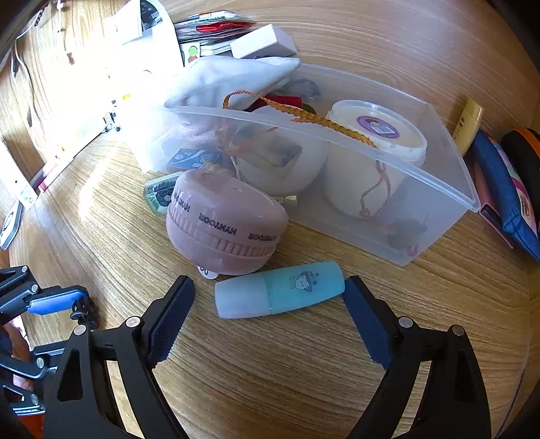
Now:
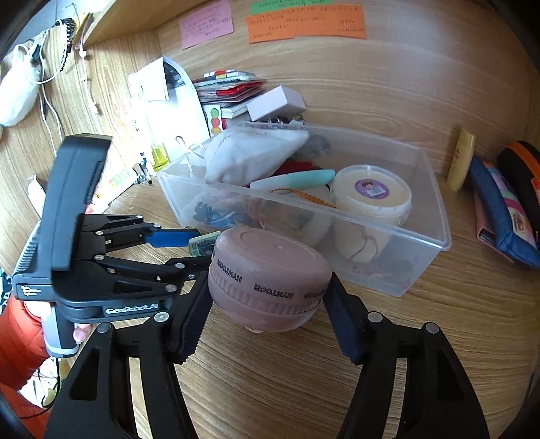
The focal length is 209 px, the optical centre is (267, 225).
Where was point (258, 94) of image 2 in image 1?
[244, 33]
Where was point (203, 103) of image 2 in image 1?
[181, 41]
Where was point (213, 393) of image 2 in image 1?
[169, 381]
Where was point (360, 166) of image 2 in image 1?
[362, 103]
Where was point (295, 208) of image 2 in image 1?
[278, 130]
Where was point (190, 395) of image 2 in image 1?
hidden
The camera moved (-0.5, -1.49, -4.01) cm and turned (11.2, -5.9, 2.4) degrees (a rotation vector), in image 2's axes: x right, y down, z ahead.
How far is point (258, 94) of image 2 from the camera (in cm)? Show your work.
Match in image 1: (244, 33)
Lens distortion: too large to triangulate
Depth ≈ 33.3 cm
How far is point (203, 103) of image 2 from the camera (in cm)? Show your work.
Match in image 1: (181, 41)
Lens distortion: too large to triangulate
Depth ≈ 29.5 cm
